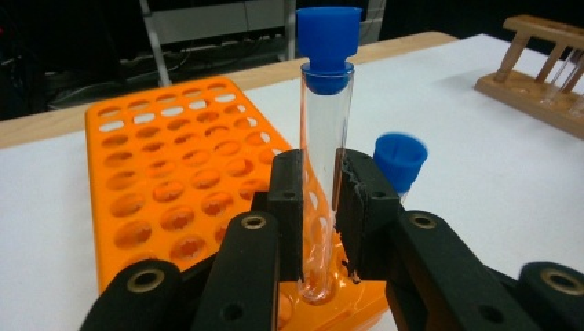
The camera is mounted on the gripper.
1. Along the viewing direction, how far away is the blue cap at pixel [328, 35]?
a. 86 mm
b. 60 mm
b. 60 mm
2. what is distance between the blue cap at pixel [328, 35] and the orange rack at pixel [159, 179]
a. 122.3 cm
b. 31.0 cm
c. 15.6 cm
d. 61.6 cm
c. 15.6 cm
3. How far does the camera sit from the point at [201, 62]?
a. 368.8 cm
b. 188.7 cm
b. 188.7 cm
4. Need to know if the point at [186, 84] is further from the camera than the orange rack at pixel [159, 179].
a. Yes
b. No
a. Yes
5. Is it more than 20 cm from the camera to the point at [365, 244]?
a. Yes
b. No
b. No
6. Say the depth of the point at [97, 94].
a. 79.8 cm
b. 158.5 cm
b. 158.5 cm
